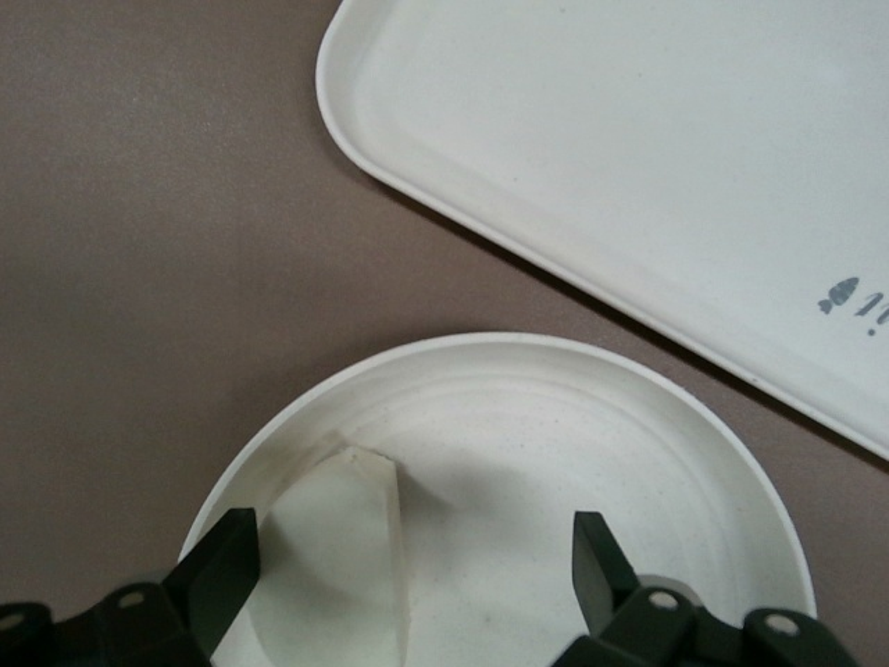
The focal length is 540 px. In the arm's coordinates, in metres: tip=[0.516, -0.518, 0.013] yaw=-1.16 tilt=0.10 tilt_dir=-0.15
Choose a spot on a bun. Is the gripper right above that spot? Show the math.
Bun: pixel (334, 556)
Going straight down, the gripper lands at: (415, 529)
Offset right in the image ≈ -0.022 m
Offset up in the image ≈ 0.003 m
Image right, in the arm's axes = (cos(yaw), sin(yaw)) = (cos(-1.16), sin(-1.16)) = (0.399, -0.917)
Image up, in the arm's axes = (-sin(yaw), cos(yaw)) = (0.917, 0.399)
Move = offset right × image right + offset up × image up = -0.022 × (0.399, -0.917) + 0.003 × (0.917, 0.399) = (-0.006, 0.021) m
New position = tip + move = (0.516, -0.518) + (-0.006, 0.021) = (0.510, -0.497) m
Distance to move = √((-0.006)² + 0.021²) = 0.022 m
Lined up (within 0.02 m)? 0.022 ≥ 0.02, so no
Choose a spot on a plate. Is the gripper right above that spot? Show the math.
Plate: pixel (556, 417)
Going straight down, the gripper lands at: (415, 529)
Offset right in the image ≈ 0.046 m
Offset up in the image ≈ 0.036 m
Image right, in the arm's axes = (cos(yaw), sin(yaw)) = (cos(-1.16), sin(-1.16)) = (0.399, -0.917)
Image up, in the arm's axes = (-sin(yaw), cos(yaw)) = (0.917, 0.399)
Move = offset right × image right + offset up × image up = 0.046 × (0.399, -0.917) + 0.036 × (0.917, 0.399) = (0.051, -0.028) m
New position = tip + move = (0.516, -0.518) + (0.051, -0.028) = (0.567, -0.546) m
Distance to move = √(0.051² + (-0.028)²) = 0.058 m
Lined up (within 0.02 m)? 0.058 ≥ 0.02, so no
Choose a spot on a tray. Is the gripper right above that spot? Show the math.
Tray: pixel (625, 167)
Going straight down, the gripper lands at: (415, 529)
Offset right in the image ≈ 0.071 m
Offset up in the image ≈ 0.118 m
Image right, in the arm's axes = (cos(yaw), sin(yaw)) = (cos(-1.16), sin(-1.16)) = (0.399, -0.917)
Image up, in the arm's axes = (-sin(yaw), cos(yaw)) = (0.917, 0.399)
Move = offset right × image right + offset up × image up = 0.071 × (0.399, -0.917) + 0.118 × (0.917, 0.399) = (0.137, -0.018) m
New position = tip + move = (0.516, -0.518) + (0.137, -0.018) = (0.653, -0.536) m
Distance to move = √(0.137² + (-0.018)²) = 0.138 m
Lined up (within 0.02 m)? 0.138 ≥ 0.02, so no
